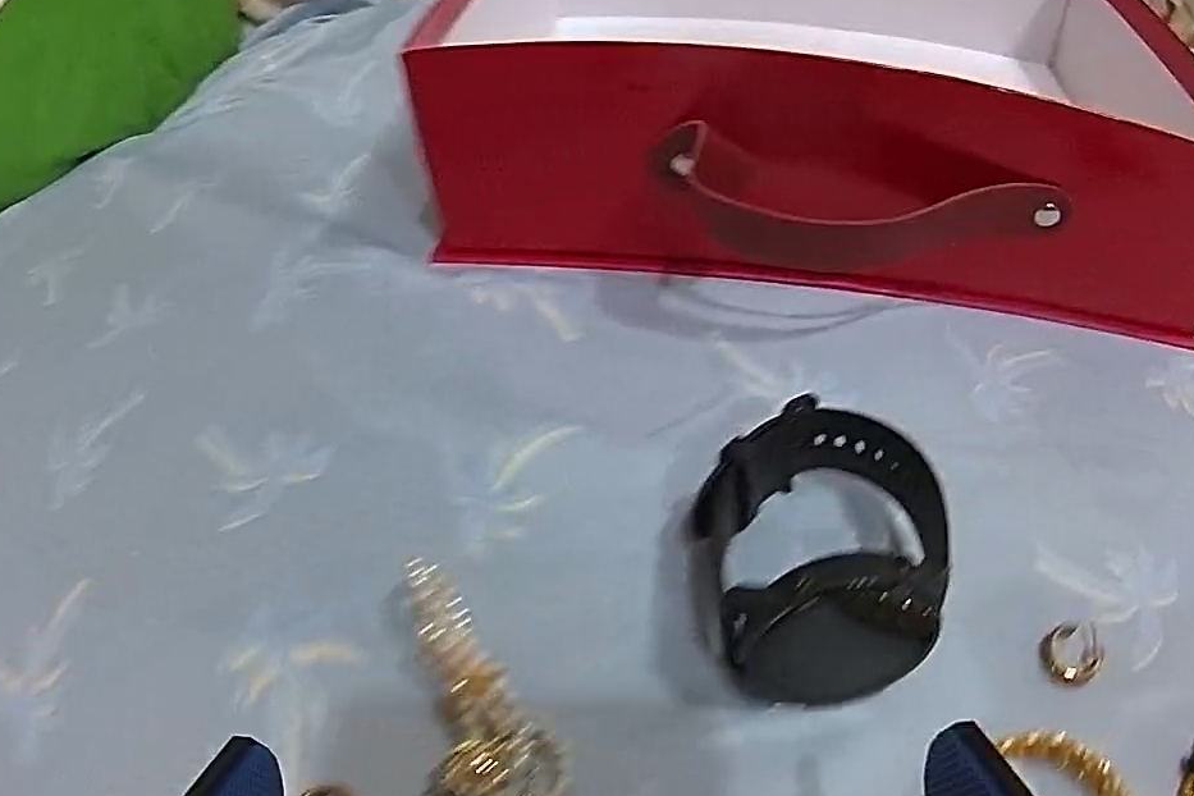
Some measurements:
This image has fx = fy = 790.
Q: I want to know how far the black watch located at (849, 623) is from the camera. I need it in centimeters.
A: 15.7
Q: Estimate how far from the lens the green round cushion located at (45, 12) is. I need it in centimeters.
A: 34.9
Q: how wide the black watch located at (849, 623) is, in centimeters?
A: 5.9
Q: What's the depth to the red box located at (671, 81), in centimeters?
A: 22.2
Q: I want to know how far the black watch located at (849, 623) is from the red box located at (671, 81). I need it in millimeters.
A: 173
